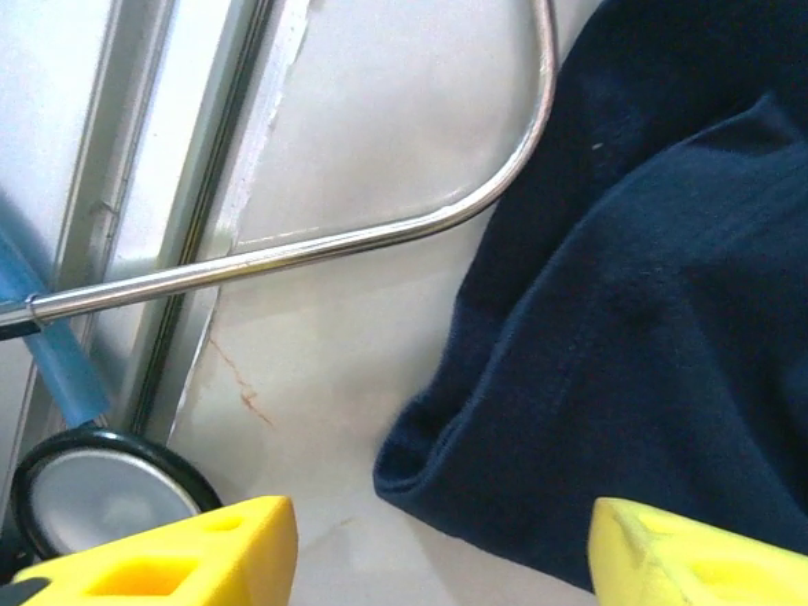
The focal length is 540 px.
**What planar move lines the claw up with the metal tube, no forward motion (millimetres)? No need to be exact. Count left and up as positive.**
+76, +30

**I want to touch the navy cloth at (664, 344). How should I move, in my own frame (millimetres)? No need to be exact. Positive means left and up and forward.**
-49, +15, +39

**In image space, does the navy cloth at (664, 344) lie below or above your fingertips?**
Above

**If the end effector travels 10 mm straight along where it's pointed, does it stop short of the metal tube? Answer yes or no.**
Yes

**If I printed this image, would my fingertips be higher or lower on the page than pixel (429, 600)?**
Higher

